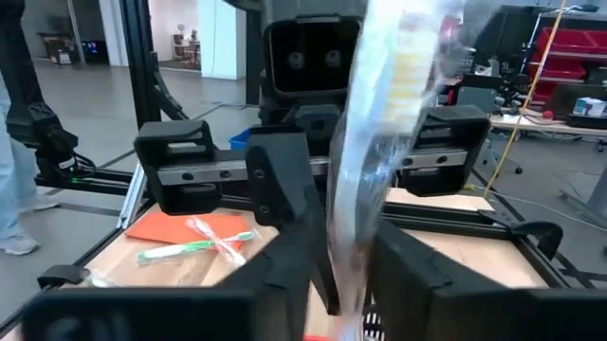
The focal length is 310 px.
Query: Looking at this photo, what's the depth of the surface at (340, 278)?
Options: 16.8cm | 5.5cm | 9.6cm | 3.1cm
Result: 9.6cm
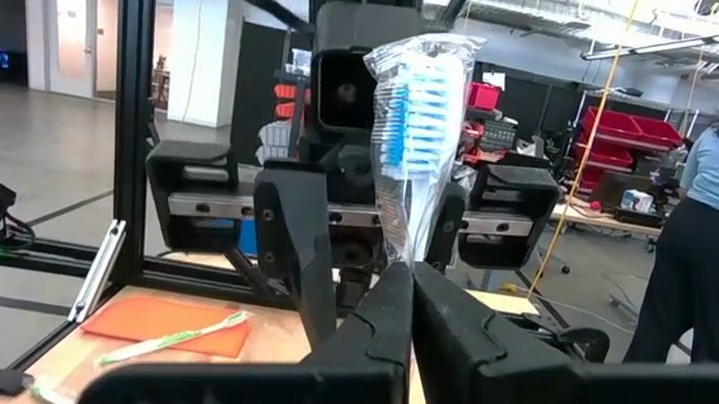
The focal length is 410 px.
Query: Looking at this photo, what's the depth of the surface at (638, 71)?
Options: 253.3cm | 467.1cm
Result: 467.1cm
